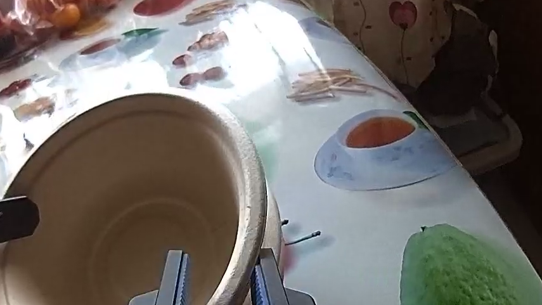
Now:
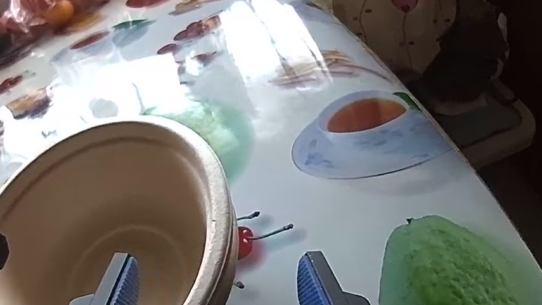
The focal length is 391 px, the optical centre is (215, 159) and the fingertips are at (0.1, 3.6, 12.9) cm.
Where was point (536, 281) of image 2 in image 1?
[533, 282]
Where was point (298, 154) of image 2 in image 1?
[320, 167]
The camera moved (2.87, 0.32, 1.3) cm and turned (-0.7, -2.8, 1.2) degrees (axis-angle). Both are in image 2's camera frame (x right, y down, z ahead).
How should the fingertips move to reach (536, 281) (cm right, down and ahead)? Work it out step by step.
Same point in image 1: (533, 282)
Lens distortion: too large to triangulate
Depth ≈ 12.7 cm
Right of the camera ≈ 14.7 cm
Down from the camera ≈ 5.6 cm
From the fingertips = (right, down, depth) - fingertips = (14.7, 5.6, 12.7) - (0.1, 3.6, 12.9) = (14.6, 2.0, -0.2) cm
Would the fingertips close on that exact spot? no
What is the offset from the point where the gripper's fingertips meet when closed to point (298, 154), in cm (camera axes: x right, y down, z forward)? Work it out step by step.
Same point in image 1: (320, 167)
Lens distortion: small
Without the rotation = (320, 167) rotated by (0.7, 2.8, -1.2) degrees = (341, 160)
Parallax in x = 341 - 298 = 43 px
Pixels from centre = 341 - 215 = 126 px
Depth = (focal length * move right - pixels from centre * move ahead) / parallax = (391 * 2.87 - 126 * 1.3) / 43 = (1122.17 - 163.8) / 43 = 958.37 / 43 = 22.3 cm
Right of the camera = (x - centre x) * depth / focal length = (298 - 215) * 22.3 / 391 = 4.7 cm
Down from the camera = (y - centre y) * depth / focal length = (154 - 159) * 22.3 / 391 = -0.3 cm
From the fingertips = (right, down, depth) - fingertips = (4.7, -0.3, 22.3) - (0.1, 3.6, 12.9) = (4.6, -3.9, 9.4) cm
Would the fingertips close on that exact spot? no
